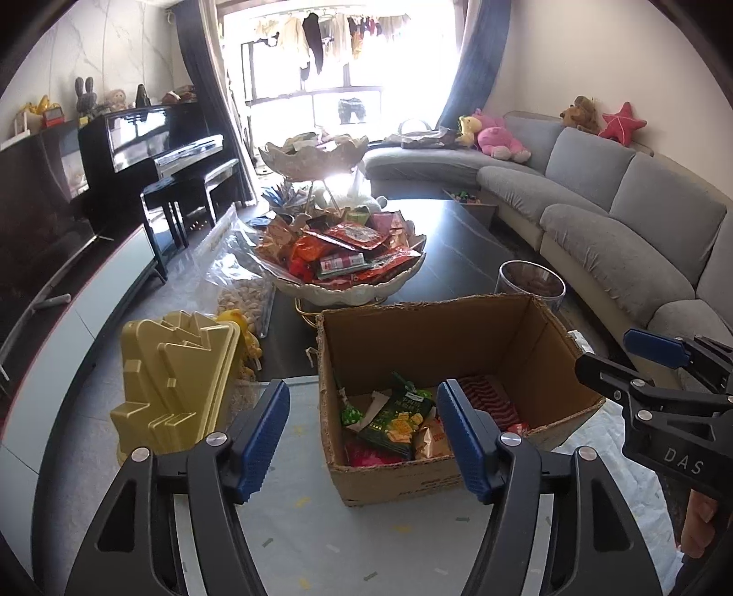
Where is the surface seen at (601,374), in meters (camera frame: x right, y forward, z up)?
(0.131, 0.111, -0.035)

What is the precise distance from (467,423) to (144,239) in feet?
5.499

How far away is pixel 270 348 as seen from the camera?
43.7 cm

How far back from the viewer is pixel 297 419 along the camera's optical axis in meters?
0.334

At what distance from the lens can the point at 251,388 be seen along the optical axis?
0.340 metres

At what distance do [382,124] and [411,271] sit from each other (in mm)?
3912

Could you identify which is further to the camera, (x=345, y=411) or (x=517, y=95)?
(x=517, y=95)

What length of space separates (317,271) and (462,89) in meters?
2.613

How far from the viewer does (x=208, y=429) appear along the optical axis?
216 millimetres

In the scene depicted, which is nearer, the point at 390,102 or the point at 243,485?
the point at 243,485

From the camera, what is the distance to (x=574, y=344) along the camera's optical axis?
8.37 inches

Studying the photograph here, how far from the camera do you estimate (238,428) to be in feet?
0.262

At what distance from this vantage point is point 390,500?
0.237 metres

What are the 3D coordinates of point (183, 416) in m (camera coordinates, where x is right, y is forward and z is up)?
(-0.160, 0.202, -0.094)

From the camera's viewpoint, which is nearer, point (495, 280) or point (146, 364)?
point (146, 364)

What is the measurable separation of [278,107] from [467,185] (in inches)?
120.20

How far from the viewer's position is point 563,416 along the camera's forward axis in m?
0.221

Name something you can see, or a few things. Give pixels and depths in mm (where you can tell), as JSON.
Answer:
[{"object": "white tiered bowl", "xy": [344, 289]}, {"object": "cardboard box", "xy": [440, 330], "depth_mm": 285}, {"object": "yellow plastic container", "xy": [179, 381], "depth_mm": 211}]
